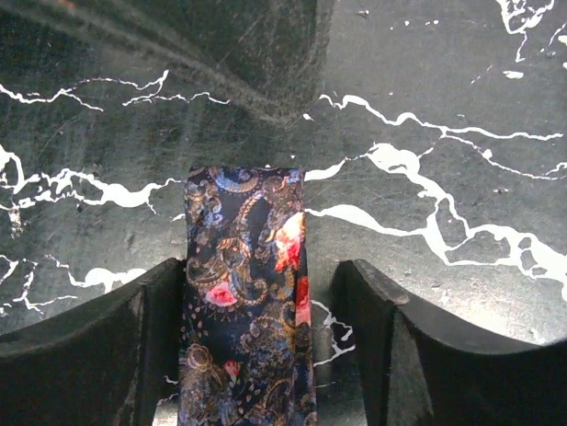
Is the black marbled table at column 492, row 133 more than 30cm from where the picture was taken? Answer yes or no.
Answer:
no
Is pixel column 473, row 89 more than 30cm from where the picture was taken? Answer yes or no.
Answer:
no
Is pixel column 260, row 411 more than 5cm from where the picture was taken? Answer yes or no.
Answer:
yes
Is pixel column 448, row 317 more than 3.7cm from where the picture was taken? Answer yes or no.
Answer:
yes
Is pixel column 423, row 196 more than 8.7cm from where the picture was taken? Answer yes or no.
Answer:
yes
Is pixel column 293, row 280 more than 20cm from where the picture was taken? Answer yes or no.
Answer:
no
